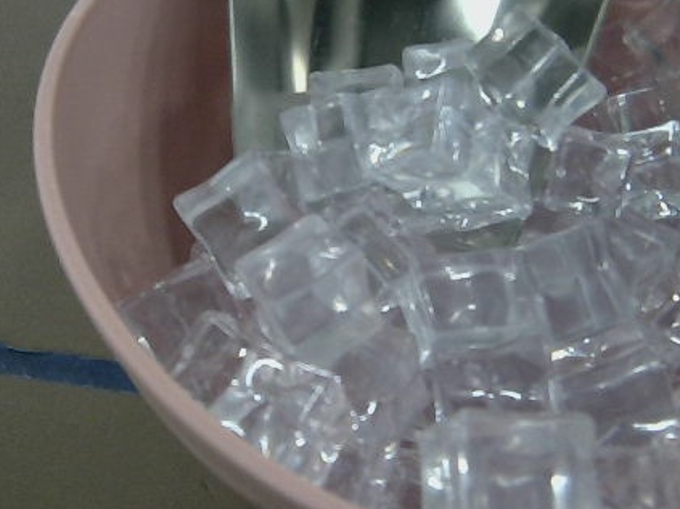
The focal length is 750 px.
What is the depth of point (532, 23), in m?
0.187
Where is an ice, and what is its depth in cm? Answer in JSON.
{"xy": [508, 508], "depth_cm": 12.6}
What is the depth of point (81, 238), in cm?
16.9
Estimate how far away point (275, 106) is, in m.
0.198
